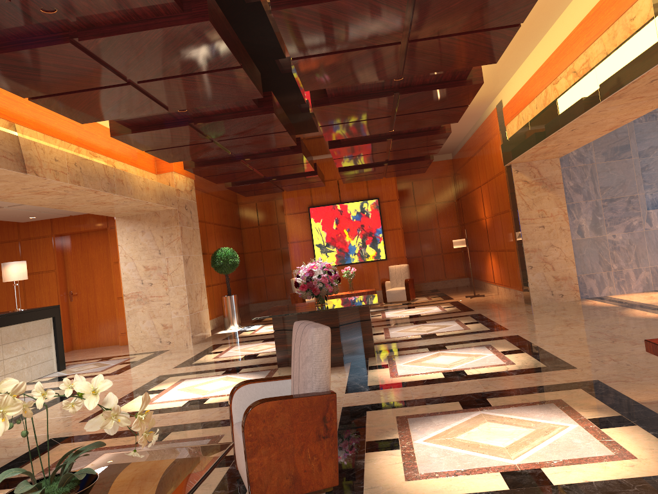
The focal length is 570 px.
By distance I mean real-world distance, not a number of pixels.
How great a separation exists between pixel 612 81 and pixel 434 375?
3669 mm

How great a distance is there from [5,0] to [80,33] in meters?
0.77

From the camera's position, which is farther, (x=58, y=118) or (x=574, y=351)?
(x=58, y=118)

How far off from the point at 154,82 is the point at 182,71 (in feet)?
1.27

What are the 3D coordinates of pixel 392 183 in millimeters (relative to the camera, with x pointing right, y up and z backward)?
(1780, 1128, -15853)

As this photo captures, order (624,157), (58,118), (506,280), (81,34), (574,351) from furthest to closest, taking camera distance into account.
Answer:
1. (506,280)
2. (624,157)
3. (58,118)
4. (574,351)
5. (81,34)

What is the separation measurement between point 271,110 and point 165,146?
2.02 meters

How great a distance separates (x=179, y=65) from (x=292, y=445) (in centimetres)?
352

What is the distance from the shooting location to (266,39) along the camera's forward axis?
710 centimetres

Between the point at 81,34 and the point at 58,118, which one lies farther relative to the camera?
the point at 58,118

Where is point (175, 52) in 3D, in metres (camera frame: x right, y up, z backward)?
(-1.32, 1.47, -4.89)

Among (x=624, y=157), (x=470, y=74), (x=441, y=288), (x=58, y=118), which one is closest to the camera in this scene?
(x=470, y=74)

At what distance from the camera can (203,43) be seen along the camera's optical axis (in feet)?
15.7

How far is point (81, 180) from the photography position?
7.69m

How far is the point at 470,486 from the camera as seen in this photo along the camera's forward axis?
319 cm

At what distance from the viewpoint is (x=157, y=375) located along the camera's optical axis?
820 centimetres

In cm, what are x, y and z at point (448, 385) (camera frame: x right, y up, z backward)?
(116, -157, -553)

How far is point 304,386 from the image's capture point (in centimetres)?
352

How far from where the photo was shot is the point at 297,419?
3303mm

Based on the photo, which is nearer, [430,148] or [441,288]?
[430,148]

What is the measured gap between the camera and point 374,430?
4.42 m

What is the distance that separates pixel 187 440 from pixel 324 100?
14.1 ft

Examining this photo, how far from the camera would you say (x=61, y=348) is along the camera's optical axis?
32.9ft
